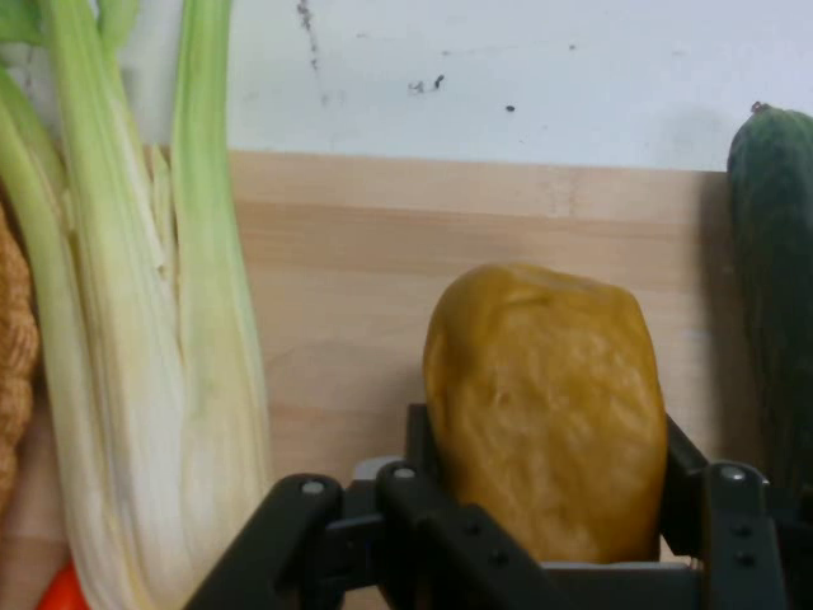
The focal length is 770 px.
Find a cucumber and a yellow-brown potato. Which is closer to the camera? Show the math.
Cucumber: pixel (771, 146), depth ≈ 22.9 cm
Yellow-brown potato: pixel (549, 416), depth ≈ 14.7 cm
Compare the depths: 14.7 < 22.9
Closer: yellow-brown potato
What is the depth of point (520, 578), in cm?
9.7
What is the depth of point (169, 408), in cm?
21.3
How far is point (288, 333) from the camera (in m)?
0.252
